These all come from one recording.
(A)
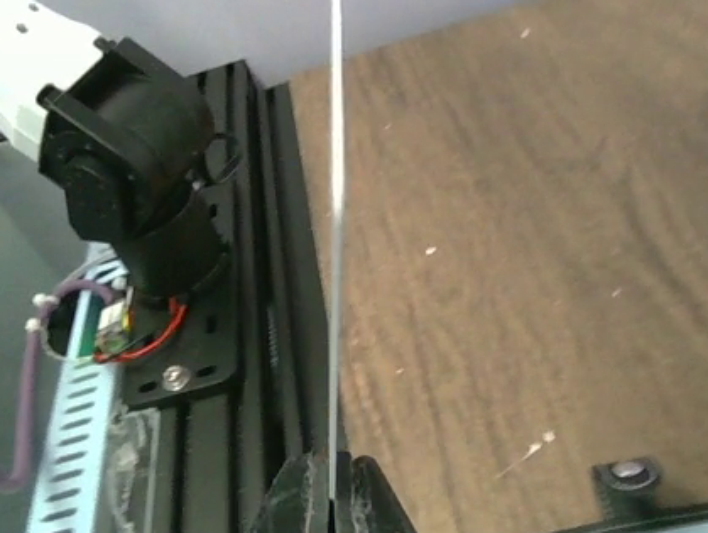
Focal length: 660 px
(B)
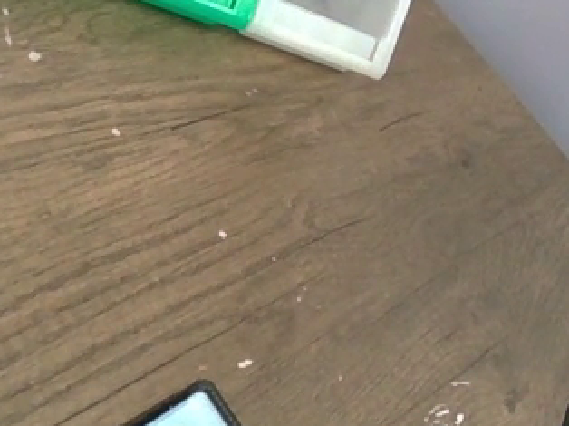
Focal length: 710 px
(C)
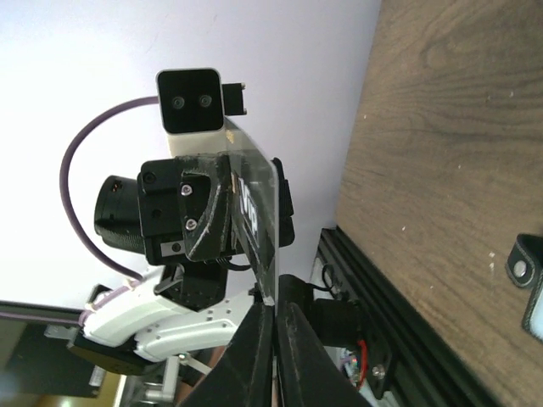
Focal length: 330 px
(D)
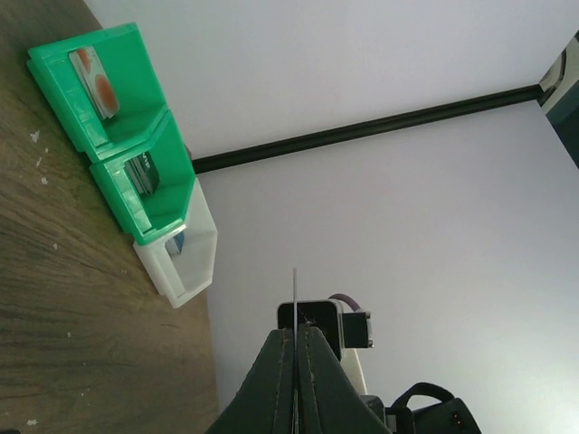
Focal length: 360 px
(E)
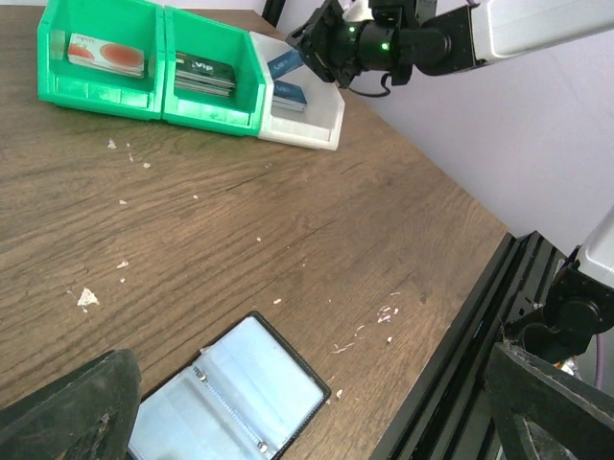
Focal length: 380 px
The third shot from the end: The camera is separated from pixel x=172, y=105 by 0.21 m.
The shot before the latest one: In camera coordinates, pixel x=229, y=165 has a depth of 0.95 m.
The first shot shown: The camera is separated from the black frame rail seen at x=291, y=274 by 0.42 m.
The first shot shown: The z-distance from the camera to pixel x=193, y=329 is 0.39 m.
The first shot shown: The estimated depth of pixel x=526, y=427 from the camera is 0.31 m.
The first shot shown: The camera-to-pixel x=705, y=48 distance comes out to 0.48 m.
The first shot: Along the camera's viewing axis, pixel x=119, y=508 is 0.33 m out.
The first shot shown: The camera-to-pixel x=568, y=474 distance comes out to 0.29 m.
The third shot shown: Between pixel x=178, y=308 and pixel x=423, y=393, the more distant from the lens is pixel x=178, y=308.
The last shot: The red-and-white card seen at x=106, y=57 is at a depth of 0.49 m.
